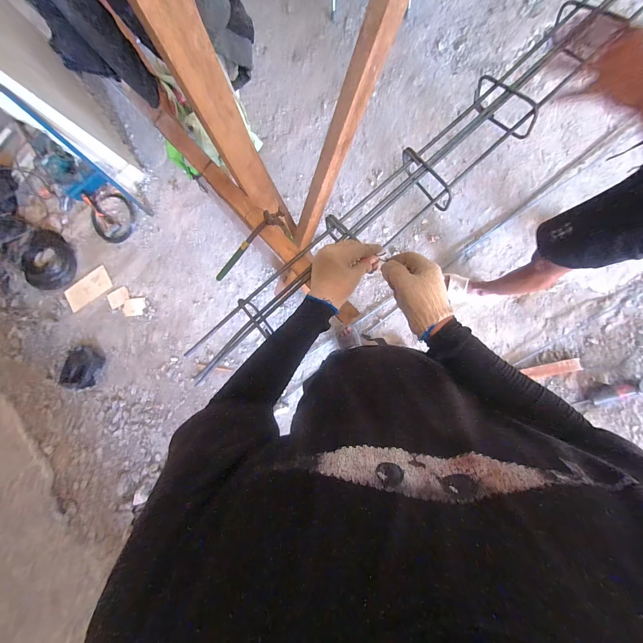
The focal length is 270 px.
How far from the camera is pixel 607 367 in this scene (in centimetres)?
133.1

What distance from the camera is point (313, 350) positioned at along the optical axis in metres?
1.495

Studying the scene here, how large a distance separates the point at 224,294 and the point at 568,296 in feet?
5.982

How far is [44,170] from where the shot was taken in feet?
6.042

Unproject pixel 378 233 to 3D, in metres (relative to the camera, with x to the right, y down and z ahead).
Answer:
(0.317, -0.488, 1.507)

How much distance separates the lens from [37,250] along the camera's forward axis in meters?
1.871

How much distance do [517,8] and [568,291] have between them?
1.494 m

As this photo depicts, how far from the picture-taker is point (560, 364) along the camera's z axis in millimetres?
1363

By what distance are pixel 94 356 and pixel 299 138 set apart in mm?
1852

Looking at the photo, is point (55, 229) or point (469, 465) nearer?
point (469, 465)

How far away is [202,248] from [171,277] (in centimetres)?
26.6

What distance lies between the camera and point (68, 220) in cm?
183.8

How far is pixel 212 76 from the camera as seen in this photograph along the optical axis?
371 mm

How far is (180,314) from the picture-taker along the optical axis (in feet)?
5.489

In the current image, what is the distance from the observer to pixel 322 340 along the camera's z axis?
149.1 cm

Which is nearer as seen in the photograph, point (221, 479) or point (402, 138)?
point (221, 479)

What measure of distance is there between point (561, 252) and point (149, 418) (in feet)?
7.033

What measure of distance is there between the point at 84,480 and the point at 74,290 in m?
1.211

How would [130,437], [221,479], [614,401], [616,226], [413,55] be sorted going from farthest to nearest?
[130,437]
[413,55]
[614,401]
[616,226]
[221,479]

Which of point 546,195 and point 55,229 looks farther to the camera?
point 55,229

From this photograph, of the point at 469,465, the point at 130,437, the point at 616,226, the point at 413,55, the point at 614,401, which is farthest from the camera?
the point at 130,437

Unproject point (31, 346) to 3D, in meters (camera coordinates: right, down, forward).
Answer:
(-1.984, 0.168, 1.865)

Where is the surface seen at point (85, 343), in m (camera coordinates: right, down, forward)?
(-1.521, 0.140, 1.757)
